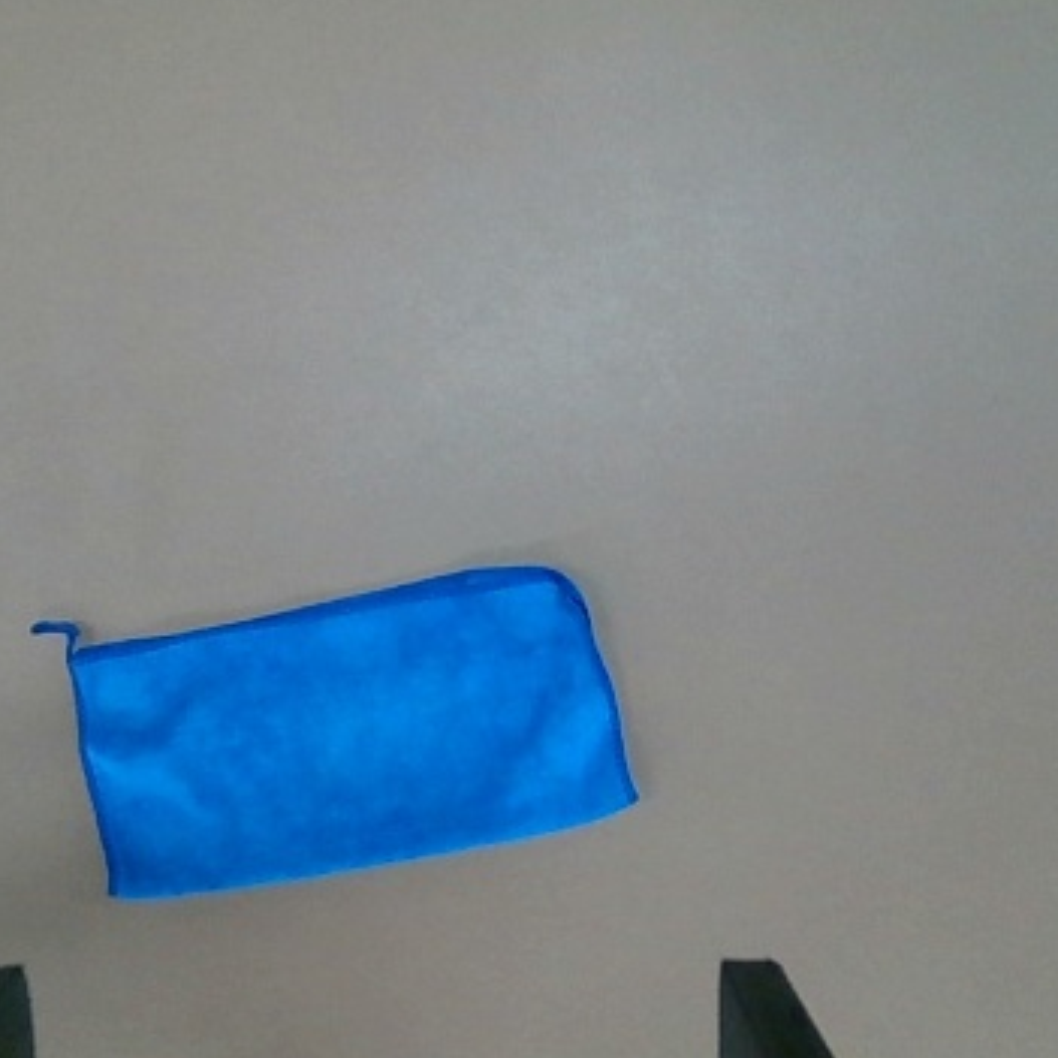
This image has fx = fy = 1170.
### Is the bright blue towel at pixel (354, 733) small enough across to fit a 10 cm opening? (yes/no)
No.

### How long do you think the bright blue towel at pixel (354, 733) is (centimeters)?
29.9 cm.

